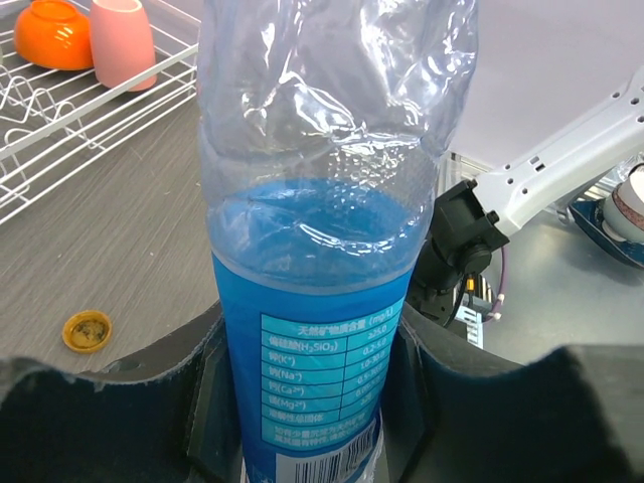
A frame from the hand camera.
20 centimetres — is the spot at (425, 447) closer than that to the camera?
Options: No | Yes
Yes
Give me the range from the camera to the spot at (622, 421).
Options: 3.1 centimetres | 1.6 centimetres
3.1 centimetres
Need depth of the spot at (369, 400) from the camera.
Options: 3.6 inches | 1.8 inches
3.6 inches
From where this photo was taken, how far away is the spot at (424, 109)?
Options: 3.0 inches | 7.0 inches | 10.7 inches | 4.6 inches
3.0 inches
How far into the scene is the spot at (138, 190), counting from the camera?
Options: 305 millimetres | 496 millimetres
496 millimetres
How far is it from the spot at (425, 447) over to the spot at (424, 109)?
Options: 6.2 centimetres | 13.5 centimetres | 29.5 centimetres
6.2 centimetres
